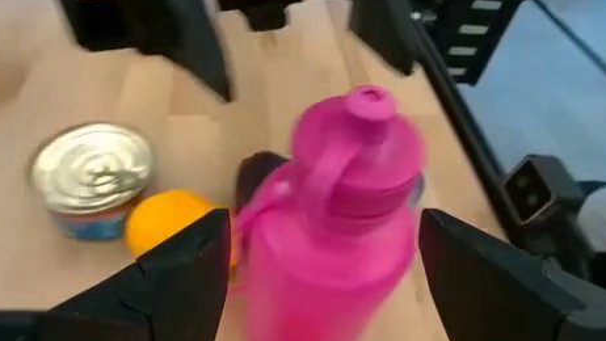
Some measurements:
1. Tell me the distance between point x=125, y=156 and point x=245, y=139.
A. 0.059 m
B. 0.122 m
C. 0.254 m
B
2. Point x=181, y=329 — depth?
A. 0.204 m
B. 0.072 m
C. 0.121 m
B
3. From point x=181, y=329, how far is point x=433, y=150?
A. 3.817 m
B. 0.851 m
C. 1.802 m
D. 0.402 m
D
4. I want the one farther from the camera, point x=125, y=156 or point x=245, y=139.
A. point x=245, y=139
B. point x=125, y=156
A
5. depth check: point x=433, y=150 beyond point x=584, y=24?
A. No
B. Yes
A
